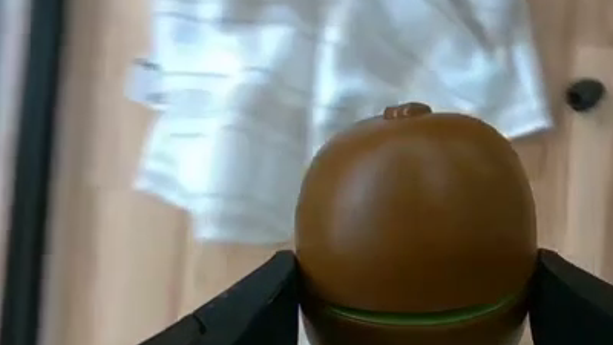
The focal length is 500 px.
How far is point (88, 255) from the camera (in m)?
0.354
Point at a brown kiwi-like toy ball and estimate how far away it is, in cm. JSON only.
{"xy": [416, 227], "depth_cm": 8.6}
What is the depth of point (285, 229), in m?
0.335
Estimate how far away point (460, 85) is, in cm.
34.1
